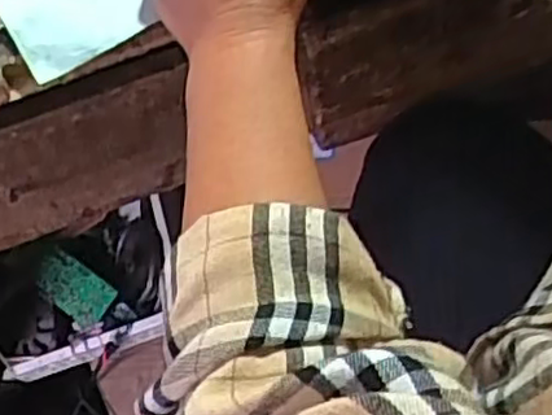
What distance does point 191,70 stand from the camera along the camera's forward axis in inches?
16.81

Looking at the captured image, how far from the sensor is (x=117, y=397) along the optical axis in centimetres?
100.1

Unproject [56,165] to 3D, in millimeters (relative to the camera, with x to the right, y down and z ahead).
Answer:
(-147, -28, 568)

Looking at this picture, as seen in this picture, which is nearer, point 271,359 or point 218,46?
point 271,359

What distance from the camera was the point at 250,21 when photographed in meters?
0.428

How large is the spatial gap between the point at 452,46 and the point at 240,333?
345mm

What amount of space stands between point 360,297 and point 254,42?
0.143 m

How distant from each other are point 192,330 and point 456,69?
1.182 feet

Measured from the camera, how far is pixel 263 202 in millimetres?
366

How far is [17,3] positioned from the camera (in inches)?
18.19

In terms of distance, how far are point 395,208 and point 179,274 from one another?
295mm

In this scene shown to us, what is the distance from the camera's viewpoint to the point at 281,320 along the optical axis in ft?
1.085

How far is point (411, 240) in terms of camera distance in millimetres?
620

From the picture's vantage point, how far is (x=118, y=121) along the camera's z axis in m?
0.558

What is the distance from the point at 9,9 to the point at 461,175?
33.4 centimetres

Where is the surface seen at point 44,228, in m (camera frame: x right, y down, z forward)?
(-0.171, 0.016, 0.625)

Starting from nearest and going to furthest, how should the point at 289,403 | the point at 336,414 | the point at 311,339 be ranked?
the point at 336,414 → the point at 289,403 → the point at 311,339

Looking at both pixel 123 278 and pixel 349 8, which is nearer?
pixel 349 8

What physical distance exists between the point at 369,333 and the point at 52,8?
0.833ft

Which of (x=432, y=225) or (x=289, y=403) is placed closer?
(x=289, y=403)

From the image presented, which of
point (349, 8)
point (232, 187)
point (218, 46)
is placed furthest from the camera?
point (349, 8)

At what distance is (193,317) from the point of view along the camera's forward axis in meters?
0.343

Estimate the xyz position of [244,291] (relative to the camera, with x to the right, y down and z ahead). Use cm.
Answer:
(-1.3, 3.3, 34.0)
